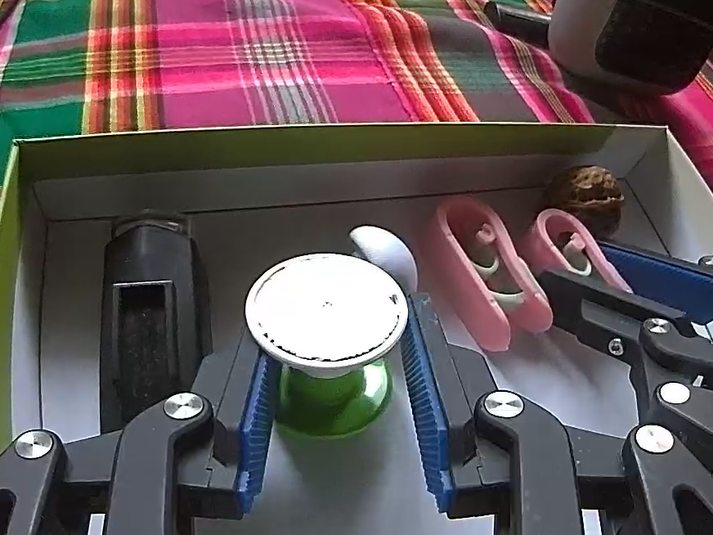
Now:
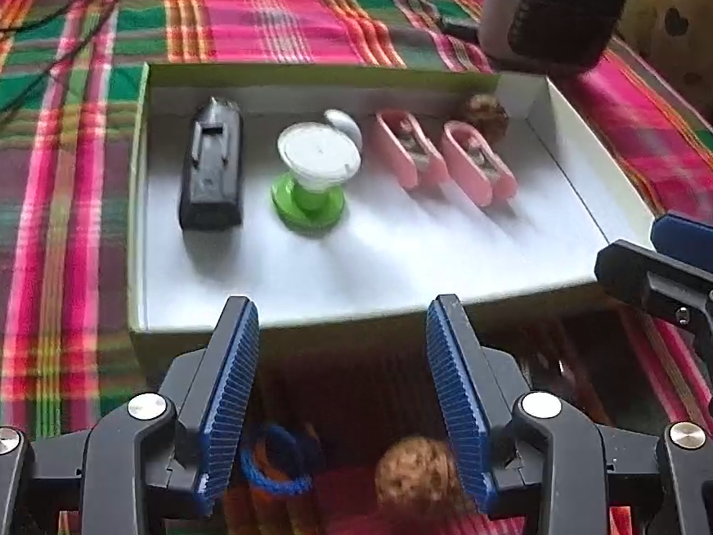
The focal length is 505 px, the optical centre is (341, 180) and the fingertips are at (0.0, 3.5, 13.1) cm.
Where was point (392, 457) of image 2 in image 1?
out of view
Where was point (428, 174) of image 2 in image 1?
[520, 318]
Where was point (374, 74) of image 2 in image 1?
[431, 136]
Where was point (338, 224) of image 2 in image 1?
[372, 421]
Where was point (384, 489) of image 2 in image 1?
out of view
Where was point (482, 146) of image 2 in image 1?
[589, 248]
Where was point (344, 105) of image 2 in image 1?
[379, 192]
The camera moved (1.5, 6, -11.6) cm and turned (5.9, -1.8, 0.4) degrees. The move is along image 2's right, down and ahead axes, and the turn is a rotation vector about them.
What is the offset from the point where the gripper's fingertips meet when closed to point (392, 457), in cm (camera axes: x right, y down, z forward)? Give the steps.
Match in image 1: out of view, so can't triangulate
Depth ≈ 14.1 cm
Right of the camera ≈ 1.6 cm
Down from the camera ≈ 8.7 cm
Offset = (right, down, depth) - fingertips = (1.6, 8.7, 14.1) - (0.0, 3.5, 13.1) = (1.6, 5.2, 1.0) cm
Is that point where the fingertips would close? no
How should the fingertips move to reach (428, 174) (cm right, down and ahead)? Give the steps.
Match in image 1: (520, 318)
Lens distortion: large, but it mostly cancels out here
With the camera's turn undone = (520, 318) rotated by (-5.9, 1.8, -0.4) degrees = (546, 376)
Disparity in y = 376 - 174 = 202 px
Pixels from centre = 376 - 180 = 196 px
Depth = (focal length × move down - pixels from centre × move ahead) / disparity = (505 × 6 - 196 × (-11.6)) / 202 = (3030 - (-2273.6)) / 202 = 5303.6 / 202 = 26.3 cm
Right of the camera = (x - centre x) × depth / focal length = (428 - 341) × 26.3 / 505 = 4.5 cm
Down from the camera = (y - centre y) × depth / focal length = (174 - 180) × 26.3 / 505 = -0.3 cm
Offset = (right, down, depth) - fingertips = (4.5, -0.3, 26.3) - (0.0, 3.5, 13.1) = (4.5, -3.8, 13.2) cm
Is that point where the fingertips would close? no
